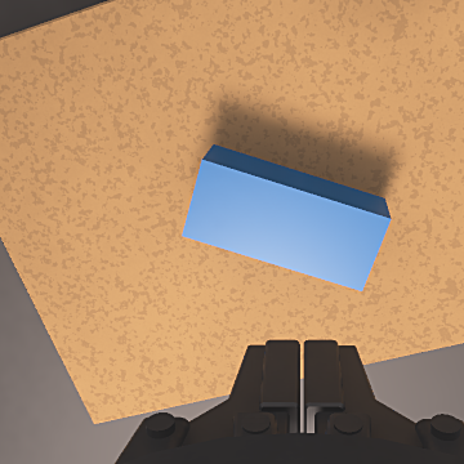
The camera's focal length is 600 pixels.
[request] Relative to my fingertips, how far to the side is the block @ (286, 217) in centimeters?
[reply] left: 0.5 centimetres
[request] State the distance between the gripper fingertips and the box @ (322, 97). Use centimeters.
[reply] 10.8 centimetres
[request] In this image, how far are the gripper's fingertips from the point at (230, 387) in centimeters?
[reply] 13.2 centimetres
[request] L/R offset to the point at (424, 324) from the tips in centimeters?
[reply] right: 4.8 centimetres
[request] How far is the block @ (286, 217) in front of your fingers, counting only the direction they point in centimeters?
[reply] 8.0 centimetres
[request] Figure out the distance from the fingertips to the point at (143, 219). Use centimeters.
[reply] 11.9 centimetres
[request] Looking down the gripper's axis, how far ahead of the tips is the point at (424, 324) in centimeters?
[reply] 10.0 centimetres
